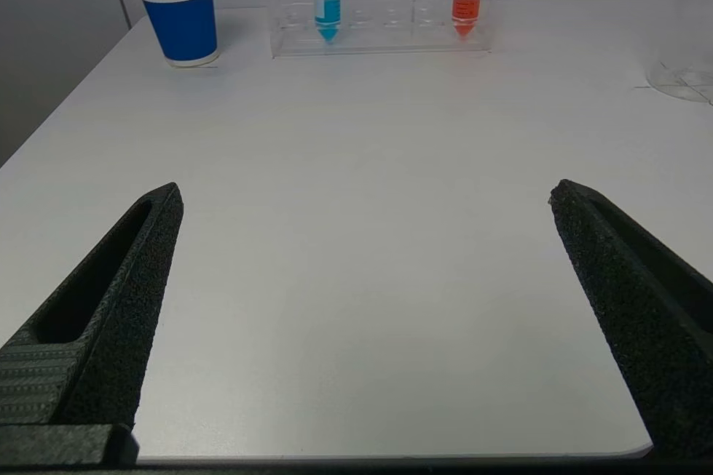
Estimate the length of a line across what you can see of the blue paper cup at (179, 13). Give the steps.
True span ≈ 6.4 cm
Edge pixels: (149, 16), (213, 10)
Span in the image = √((213 - 149)² + (16 - 10)²) = 64 px
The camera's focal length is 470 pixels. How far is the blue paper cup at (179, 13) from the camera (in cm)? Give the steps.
Depth = focal length · true span / span in the image = 470 · 6.4 / 64 = 47.0 cm
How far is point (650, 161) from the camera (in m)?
0.36
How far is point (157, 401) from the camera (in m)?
0.23
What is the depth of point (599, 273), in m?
0.10
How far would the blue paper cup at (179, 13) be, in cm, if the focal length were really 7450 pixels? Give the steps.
Depth = focal length · true span / span in the image = 7450 · 6.4 / 64 = 745.0 cm
